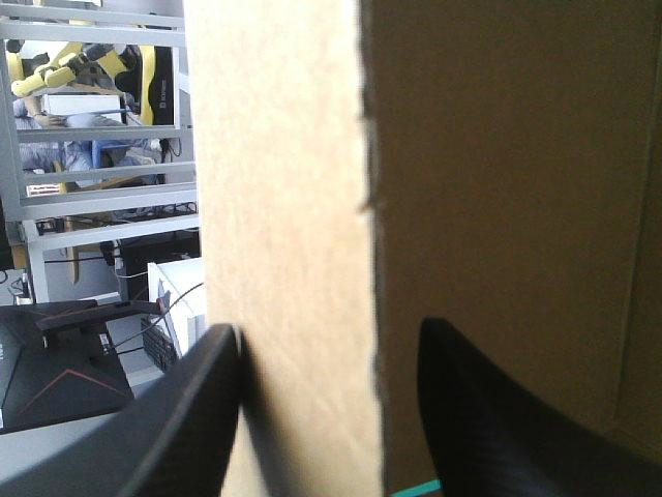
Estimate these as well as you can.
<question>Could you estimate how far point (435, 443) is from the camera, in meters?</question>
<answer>roughly 0.11 metres</answer>
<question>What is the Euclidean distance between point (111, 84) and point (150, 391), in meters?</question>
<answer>roughly 3.59 metres</answer>
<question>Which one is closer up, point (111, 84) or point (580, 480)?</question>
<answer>point (580, 480)</answer>
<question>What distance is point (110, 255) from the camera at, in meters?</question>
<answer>roughly 2.21 metres</answer>
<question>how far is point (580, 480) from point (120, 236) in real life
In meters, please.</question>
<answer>roughly 2.18 metres</answer>
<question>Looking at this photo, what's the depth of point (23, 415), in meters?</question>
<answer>roughly 1.29 metres</answer>
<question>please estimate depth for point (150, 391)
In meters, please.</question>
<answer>roughly 0.09 metres</answer>
